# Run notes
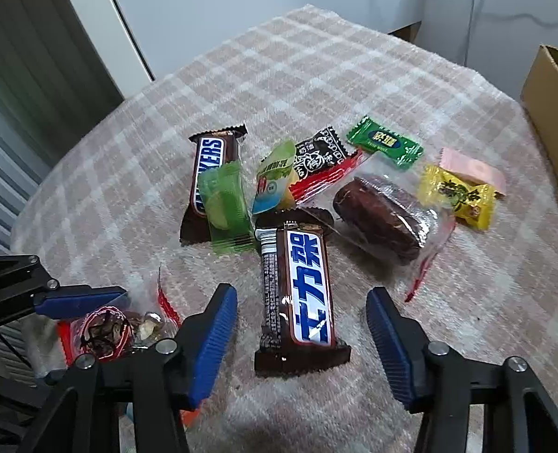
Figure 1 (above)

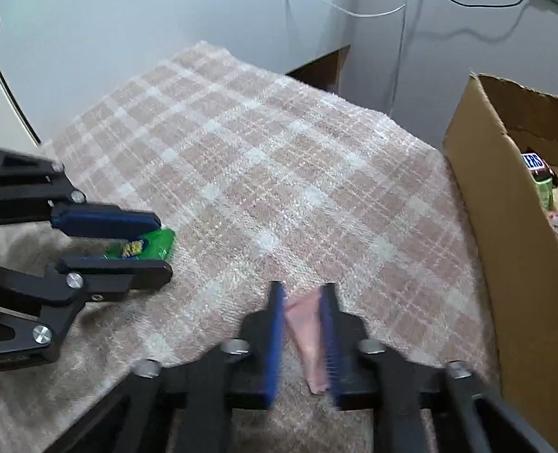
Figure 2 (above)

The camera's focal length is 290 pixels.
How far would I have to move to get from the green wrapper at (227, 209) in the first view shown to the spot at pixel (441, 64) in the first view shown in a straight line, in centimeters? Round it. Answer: 23
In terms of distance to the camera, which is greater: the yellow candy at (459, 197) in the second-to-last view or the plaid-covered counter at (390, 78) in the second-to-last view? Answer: plaid-covered counter
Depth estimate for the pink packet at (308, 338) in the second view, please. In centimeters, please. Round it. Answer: 12
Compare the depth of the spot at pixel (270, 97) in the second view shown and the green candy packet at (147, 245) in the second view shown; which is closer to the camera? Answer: green candy packet at (147, 245) in the second view shown
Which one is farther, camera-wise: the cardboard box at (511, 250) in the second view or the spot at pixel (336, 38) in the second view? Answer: spot at pixel (336, 38) in the second view
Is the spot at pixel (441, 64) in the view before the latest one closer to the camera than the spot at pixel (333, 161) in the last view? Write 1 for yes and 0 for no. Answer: 0
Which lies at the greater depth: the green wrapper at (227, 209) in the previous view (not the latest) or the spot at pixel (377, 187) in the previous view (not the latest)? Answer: green wrapper at (227, 209) in the previous view (not the latest)
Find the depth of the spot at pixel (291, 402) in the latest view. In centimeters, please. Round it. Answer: 10
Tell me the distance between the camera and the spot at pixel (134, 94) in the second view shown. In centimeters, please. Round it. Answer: 24
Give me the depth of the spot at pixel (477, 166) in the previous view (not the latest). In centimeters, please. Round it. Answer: 15
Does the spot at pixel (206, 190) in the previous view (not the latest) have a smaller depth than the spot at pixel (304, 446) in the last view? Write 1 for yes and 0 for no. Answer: 0
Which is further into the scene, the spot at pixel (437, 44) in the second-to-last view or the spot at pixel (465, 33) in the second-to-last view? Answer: spot at pixel (437, 44) in the second-to-last view
